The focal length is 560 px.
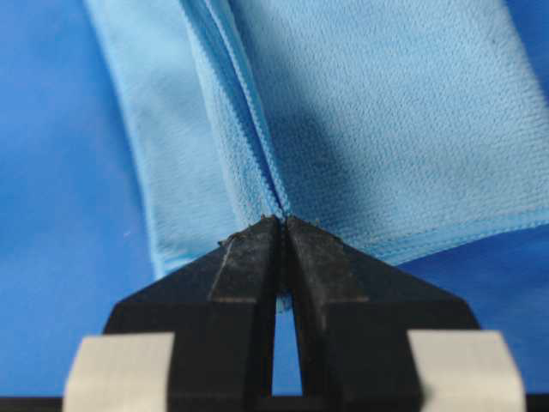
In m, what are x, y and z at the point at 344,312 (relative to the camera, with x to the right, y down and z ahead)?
(0.011, 0.015, 0.085)

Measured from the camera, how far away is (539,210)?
0.179 metres

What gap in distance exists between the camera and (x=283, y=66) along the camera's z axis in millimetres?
192

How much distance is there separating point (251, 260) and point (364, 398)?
50 mm

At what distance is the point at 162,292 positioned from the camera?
0.094m

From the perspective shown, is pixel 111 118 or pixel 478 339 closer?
pixel 478 339

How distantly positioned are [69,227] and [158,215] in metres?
0.044

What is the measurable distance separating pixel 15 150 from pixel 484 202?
0.598 ft

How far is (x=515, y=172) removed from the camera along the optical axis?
0.181m

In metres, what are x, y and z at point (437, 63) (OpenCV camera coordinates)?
(0.056, -0.051, 0.187)

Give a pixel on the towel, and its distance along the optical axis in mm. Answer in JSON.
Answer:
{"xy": [387, 112], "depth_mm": 187}

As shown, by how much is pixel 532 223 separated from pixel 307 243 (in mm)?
93

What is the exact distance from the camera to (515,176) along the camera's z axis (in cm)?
18.1

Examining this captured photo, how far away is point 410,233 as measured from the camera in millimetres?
183

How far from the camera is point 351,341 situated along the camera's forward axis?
0.078 metres

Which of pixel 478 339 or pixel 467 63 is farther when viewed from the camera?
pixel 467 63

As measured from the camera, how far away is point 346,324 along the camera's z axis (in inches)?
3.23
